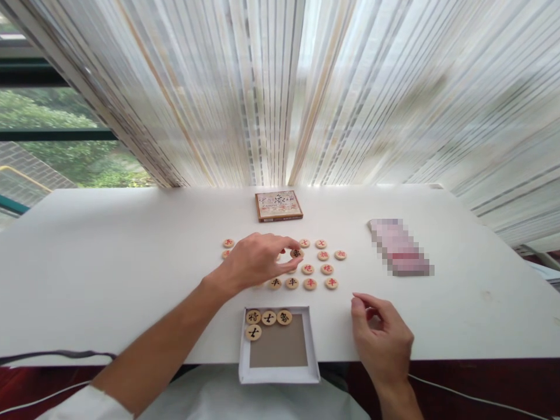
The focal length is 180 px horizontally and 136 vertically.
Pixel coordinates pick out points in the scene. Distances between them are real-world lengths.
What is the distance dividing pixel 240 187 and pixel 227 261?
0.379m

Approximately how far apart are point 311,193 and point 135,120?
1.624ft

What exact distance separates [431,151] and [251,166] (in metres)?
0.464

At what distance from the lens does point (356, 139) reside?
0.421 m

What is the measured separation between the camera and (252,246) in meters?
0.267

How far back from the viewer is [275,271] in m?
0.275

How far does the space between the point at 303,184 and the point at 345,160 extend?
6.03 inches

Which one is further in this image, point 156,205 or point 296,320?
point 156,205

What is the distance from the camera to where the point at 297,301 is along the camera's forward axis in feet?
1.131

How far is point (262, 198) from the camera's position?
50.6cm

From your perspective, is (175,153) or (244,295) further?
(175,153)

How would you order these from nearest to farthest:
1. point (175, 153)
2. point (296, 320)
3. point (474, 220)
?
point (296, 320), point (175, 153), point (474, 220)

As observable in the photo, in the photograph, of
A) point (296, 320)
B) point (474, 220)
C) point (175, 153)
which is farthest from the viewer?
point (474, 220)

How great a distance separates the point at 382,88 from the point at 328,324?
1.783 ft

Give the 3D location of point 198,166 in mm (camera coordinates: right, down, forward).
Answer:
(-232, -163, 499)

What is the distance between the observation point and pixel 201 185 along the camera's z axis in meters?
0.569

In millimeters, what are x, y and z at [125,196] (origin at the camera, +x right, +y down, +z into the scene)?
(-462, -53, 520)

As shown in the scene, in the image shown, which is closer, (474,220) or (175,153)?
(175,153)

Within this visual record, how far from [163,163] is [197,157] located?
94 mm

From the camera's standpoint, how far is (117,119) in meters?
0.338

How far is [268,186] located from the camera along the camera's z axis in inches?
23.34

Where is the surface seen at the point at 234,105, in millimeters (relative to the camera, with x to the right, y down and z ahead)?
(-90, -269, 344)

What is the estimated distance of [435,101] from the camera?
1.161 feet
